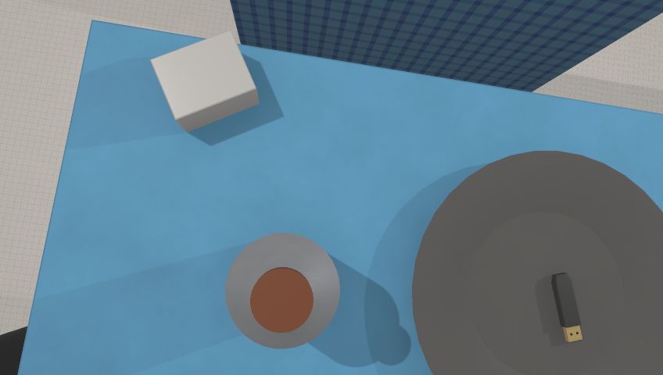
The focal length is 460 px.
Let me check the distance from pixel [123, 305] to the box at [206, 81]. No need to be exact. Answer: 0.18 metres
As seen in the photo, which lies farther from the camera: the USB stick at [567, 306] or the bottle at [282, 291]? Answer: the USB stick
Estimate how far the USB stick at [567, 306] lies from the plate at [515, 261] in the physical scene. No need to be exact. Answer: 0.05 metres
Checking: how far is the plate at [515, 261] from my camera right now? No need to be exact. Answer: 0.38 metres
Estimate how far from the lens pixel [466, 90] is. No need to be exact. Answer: 0.40 metres
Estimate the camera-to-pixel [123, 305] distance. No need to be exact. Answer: 0.35 metres
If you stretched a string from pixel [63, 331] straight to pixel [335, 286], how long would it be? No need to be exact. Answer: 0.23 metres
